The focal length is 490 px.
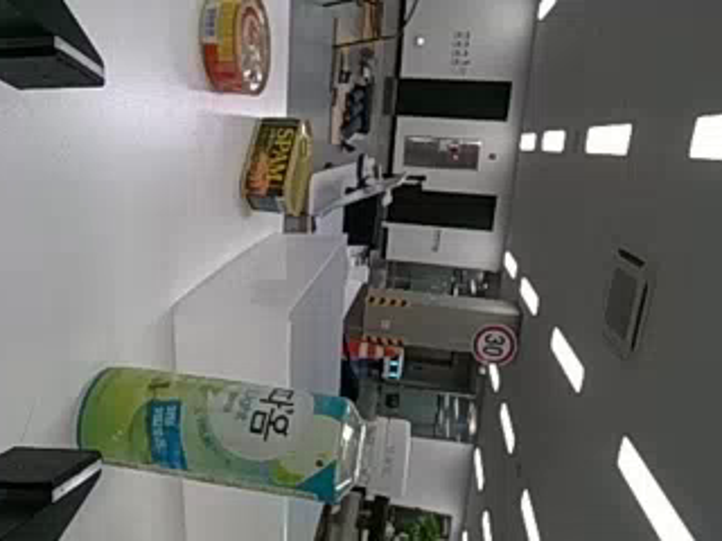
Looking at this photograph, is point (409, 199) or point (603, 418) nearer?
point (603, 418)

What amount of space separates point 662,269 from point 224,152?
4.042 meters

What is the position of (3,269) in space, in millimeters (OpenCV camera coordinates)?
(-150, 0, 197)

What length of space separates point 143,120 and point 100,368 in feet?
0.488

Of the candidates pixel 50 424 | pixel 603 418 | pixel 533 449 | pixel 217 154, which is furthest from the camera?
pixel 533 449

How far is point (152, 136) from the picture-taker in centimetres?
29.9

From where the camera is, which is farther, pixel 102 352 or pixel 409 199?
pixel 409 199

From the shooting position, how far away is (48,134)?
215 mm

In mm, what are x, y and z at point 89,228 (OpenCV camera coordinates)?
(-142, -22, 249)

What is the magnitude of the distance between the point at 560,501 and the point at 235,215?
5780 mm

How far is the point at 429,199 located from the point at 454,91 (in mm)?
2050

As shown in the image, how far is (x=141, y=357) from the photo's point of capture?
31.2 cm

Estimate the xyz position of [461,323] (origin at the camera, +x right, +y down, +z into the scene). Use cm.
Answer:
(162.5, 86.3, 803.4)

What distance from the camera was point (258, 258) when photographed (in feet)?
1.528

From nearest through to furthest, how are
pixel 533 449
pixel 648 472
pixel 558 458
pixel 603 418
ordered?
pixel 648 472
pixel 603 418
pixel 558 458
pixel 533 449

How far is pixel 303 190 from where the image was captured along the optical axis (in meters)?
0.507

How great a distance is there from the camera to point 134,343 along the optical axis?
30.2 cm

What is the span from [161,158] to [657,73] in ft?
15.817

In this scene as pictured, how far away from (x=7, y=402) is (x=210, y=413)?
91mm

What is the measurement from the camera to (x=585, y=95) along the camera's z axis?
580.8 centimetres

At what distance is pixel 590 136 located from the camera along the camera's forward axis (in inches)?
214.59

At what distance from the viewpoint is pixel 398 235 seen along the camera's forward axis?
9884mm

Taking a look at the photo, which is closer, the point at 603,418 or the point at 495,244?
the point at 603,418
